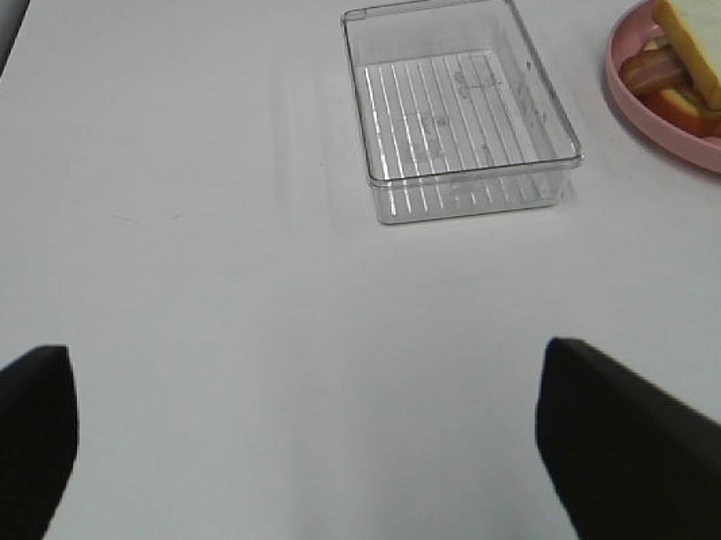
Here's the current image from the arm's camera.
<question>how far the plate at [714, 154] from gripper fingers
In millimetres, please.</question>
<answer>409 mm</answer>
